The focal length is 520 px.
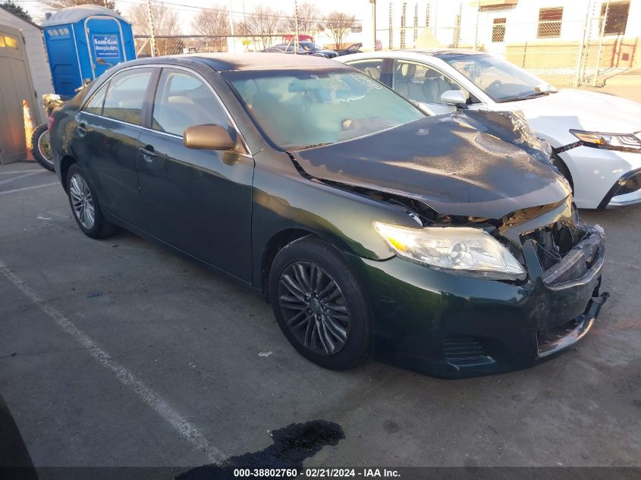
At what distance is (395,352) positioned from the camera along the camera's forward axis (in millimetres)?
2611

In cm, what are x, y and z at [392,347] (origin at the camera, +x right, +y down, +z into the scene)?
(36, 54, 261)

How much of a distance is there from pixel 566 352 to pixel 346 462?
1336 mm

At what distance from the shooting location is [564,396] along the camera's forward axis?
8.93 ft

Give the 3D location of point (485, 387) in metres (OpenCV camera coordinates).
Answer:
(0.89, 0.80, 2.82)

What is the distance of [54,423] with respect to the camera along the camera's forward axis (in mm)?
2625

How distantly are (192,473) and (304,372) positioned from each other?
0.87 metres

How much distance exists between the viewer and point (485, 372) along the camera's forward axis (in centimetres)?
253

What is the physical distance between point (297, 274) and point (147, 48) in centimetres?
3130

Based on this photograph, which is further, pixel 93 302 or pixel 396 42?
pixel 396 42

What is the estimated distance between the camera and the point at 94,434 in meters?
2.54

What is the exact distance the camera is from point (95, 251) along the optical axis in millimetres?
4852

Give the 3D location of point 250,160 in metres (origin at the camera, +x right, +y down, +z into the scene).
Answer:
(-0.42, -0.48, 3.13)

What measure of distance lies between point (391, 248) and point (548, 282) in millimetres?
794

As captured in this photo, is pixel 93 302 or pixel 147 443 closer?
pixel 147 443

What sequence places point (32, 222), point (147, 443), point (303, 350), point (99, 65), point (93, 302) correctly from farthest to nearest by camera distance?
point (99, 65), point (32, 222), point (93, 302), point (303, 350), point (147, 443)

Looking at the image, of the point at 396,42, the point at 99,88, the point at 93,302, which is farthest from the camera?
the point at 396,42

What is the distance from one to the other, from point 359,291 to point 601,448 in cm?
130

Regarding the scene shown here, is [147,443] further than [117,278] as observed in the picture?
No

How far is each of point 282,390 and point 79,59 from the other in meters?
10.1

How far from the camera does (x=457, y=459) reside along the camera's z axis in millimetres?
2336

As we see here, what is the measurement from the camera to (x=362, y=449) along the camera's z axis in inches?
94.7

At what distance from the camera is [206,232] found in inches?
138
